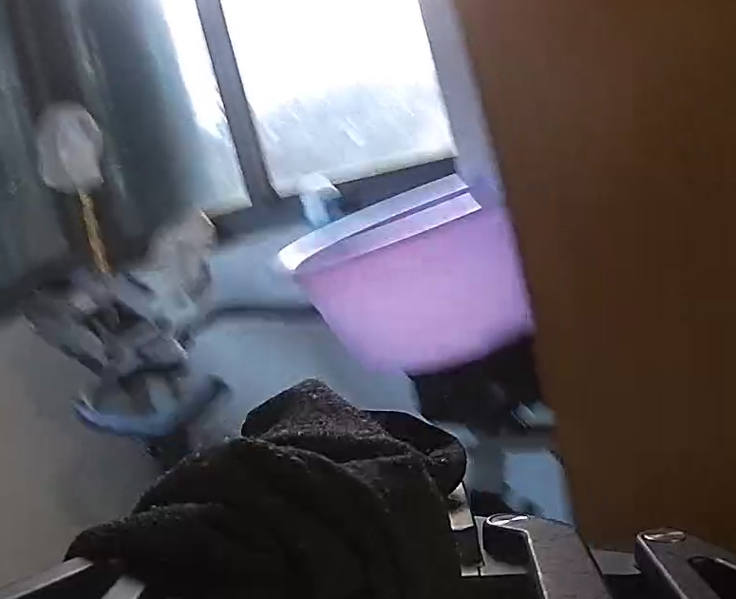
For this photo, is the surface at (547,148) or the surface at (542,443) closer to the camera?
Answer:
surface at (547,148)
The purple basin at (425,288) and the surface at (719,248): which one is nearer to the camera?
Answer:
surface at (719,248)
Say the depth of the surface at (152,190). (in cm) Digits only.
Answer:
163.8
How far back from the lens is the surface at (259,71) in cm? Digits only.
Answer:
136.3
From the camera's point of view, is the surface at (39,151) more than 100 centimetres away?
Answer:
Yes
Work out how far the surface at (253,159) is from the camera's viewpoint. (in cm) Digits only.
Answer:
143.0
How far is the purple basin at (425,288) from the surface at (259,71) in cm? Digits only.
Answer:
80.5
